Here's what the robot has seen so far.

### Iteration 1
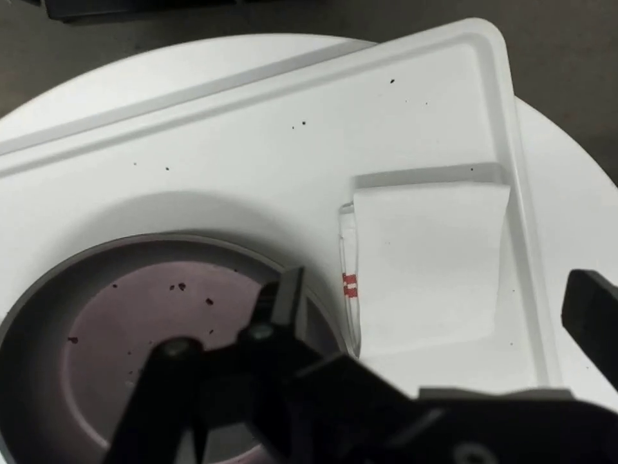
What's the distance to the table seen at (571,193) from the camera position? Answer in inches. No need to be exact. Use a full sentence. The photo places the table seen at (571,193) at a depth of 18 inches.
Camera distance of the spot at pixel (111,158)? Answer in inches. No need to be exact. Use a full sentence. The z-distance from the camera to the spot at pixel (111,158) is 17 inches.
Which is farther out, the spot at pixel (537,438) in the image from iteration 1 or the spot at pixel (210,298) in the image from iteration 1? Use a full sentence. Seen from the camera, of the spot at pixel (537,438) in the image from iteration 1 and the spot at pixel (210,298) in the image from iteration 1 the further one is the spot at pixel (210,298) in the image from iteration 1.

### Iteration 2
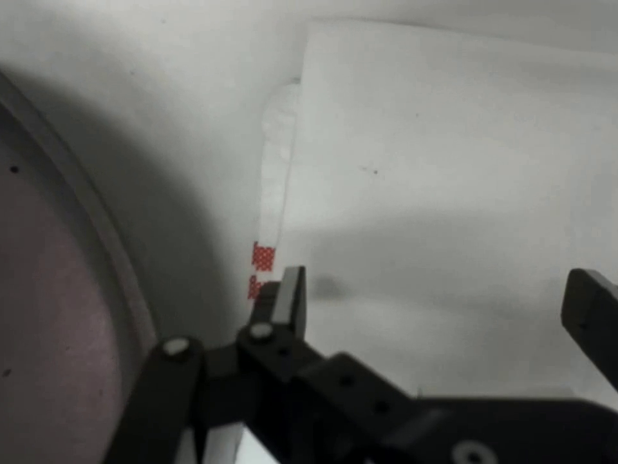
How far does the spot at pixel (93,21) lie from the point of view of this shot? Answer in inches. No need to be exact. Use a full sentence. By my estimate, the spot at pixel (93,21) is 8 inches from the camera.
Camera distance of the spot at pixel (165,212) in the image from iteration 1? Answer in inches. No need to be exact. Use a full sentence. The camera sees the spot at pixel (165,212) in the image from iteration 1 at a depth of 17 inches.
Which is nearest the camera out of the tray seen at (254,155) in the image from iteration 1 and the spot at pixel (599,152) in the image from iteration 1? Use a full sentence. Between the tray seen at (254,155) in the image from iteration 1 and the spot at pixel (599,152) in the image from iteration 1, the one more in the foreground is the tray seen at (254,155) in the image from iteration 1.

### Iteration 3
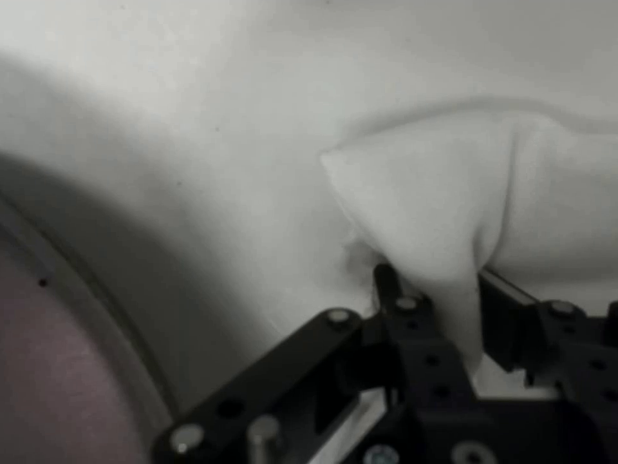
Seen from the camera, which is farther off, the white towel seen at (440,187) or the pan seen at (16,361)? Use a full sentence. Between the white towel seen at (440,187) and the pan seen at (16,361), the one lying at greater depth is the pan.
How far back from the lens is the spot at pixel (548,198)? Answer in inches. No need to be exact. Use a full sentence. The z-distance from the camera to the spot at pixel (548,198) is 6 inches.
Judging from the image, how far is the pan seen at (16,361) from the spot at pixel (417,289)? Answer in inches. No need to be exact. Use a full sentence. The estimated distance from the spot at pixel (417,289) to the pan seen at (16,361) is 6 inches.
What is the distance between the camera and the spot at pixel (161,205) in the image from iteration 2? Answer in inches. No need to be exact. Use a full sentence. The spot at pixel (161,205) in the image from iteration 2 is at a depth of 8 inches.

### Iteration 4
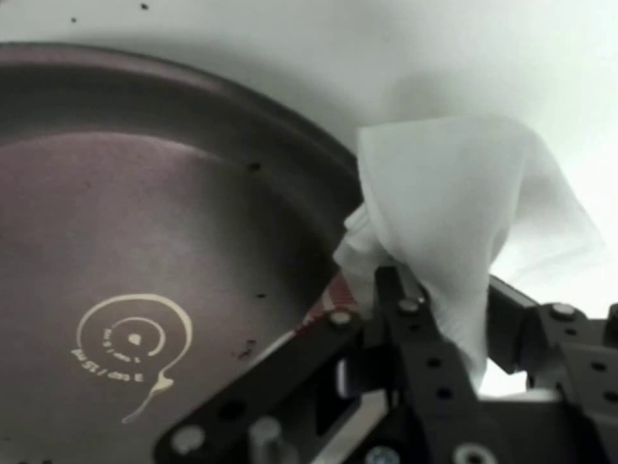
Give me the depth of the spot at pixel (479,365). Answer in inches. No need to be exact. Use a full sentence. From the viewpoint of this photo, the spot at pixel (479,365) is 5 inches away.
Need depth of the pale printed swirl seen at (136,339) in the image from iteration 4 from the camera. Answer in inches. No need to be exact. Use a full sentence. The pale printed swirl seen at (136,339) in the image from iteration 4 has a depth from the camera of 10 inches.
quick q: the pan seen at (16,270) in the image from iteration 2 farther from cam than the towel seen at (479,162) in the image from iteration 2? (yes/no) Yes
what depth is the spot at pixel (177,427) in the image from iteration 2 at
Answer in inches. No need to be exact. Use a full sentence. The z-distance from the camera to the spot at pixel (177,427) in the image from iteration 2 is 3 inches.
